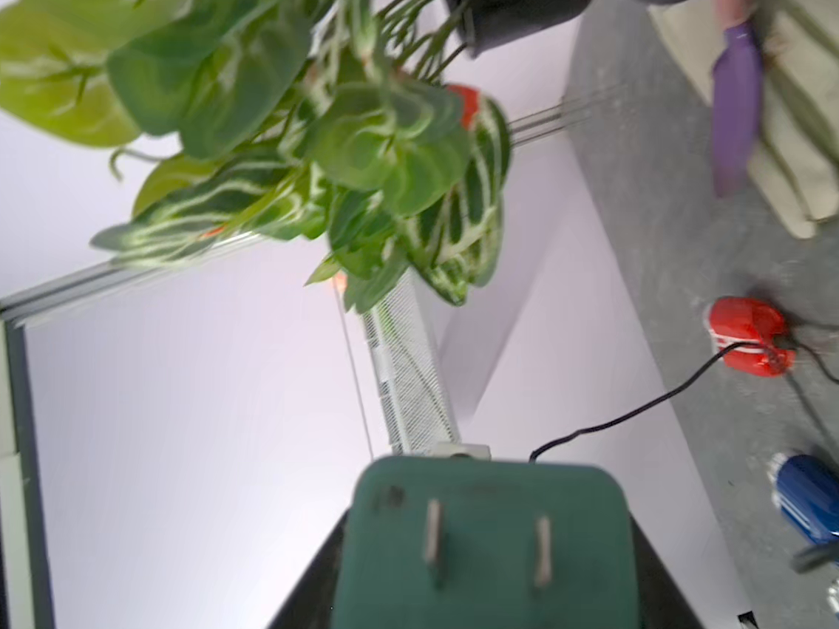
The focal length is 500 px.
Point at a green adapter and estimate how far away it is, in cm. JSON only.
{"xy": [486, 582], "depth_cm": 6.3}
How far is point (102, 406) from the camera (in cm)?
79.3
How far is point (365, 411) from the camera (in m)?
0.76
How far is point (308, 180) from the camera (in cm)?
18.2
